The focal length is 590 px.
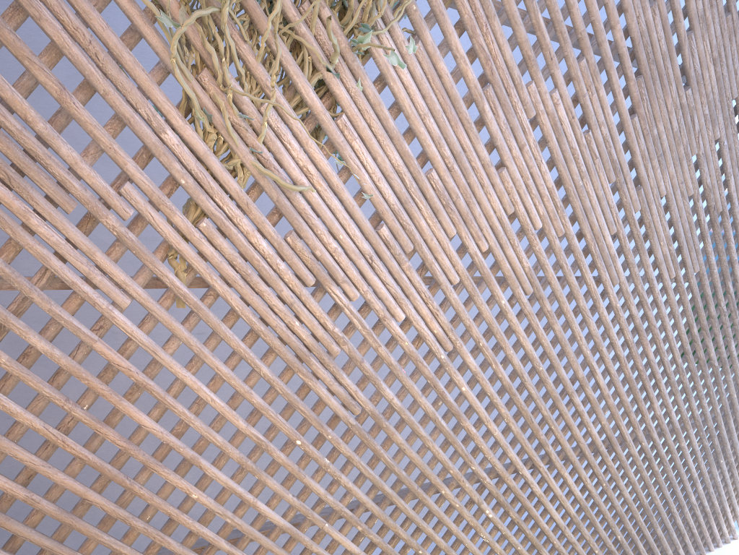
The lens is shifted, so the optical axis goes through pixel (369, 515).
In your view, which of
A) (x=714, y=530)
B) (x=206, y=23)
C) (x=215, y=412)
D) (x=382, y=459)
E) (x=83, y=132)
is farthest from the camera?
(x=714, y=530)

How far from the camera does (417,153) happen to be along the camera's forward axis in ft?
10.2

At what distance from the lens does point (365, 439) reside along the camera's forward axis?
1.97 m

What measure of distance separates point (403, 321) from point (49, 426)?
3.73 ft

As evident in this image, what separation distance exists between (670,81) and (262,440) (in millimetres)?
2087

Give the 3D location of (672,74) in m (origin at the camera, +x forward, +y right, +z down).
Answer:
(2.22, 1.13, -1.65)

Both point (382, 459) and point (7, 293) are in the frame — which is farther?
point (7, 293)

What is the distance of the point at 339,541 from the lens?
6.75 feet

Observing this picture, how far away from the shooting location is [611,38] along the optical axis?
3.43 m

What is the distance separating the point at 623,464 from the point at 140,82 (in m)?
2.53

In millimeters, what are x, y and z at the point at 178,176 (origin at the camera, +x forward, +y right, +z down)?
(1393, -448, -796)

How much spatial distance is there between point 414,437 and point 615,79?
55.9 inches

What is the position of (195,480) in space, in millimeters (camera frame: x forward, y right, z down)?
(3169, -926, -194)

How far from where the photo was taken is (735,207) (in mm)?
2774

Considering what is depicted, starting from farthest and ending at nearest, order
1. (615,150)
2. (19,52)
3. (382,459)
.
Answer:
(615,150) → (382,459) → (19,52)

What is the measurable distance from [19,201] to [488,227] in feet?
4.52

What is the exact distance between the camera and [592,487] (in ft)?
9.38

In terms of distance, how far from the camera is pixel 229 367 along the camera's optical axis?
168 cm

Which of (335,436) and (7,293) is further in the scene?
(7,293)

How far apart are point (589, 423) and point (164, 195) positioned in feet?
6.48

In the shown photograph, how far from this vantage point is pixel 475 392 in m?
3.87

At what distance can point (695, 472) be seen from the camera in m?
3.44

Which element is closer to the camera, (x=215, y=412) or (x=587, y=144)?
(x=587, y=144)
